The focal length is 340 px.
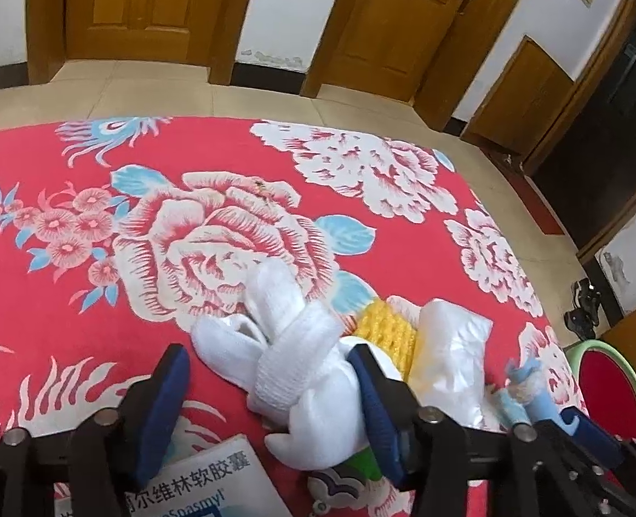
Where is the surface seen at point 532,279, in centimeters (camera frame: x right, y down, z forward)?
(101.6, 9.1, 134.8)

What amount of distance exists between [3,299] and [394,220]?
0.777 feet

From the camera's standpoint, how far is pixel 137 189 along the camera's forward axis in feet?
0.543

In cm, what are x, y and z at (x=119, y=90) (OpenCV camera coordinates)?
(-80.9, -72.5, 110.7)

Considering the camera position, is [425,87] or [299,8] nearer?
[299,8]

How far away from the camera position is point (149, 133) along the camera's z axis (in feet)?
0.646

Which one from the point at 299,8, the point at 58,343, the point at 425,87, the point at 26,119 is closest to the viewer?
the point at 58,343

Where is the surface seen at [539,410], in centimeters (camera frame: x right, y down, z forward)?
(11.8, 7.6, 13.4)

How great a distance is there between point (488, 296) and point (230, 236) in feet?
0.595

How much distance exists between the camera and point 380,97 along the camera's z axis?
1.925m

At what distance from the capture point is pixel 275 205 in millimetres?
195

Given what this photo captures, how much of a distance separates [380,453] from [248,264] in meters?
0.110

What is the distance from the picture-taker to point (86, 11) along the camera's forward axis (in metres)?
0.982

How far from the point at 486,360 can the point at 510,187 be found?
214.4cm

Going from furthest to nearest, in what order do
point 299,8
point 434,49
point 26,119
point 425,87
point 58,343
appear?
point 425,87 → point 434,49 → point 299,8 → point 26,119 → point 58,343

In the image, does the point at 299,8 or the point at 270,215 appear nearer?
the point at 270,215

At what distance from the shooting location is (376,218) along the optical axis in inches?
8.80

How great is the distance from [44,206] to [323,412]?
0.563 ft

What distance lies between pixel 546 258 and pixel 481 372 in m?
1.872

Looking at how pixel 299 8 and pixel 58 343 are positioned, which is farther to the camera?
pixel 299 8

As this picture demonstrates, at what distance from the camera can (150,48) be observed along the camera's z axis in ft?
4.139

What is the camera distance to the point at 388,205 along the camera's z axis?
23.8cm

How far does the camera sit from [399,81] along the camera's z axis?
1.886 m
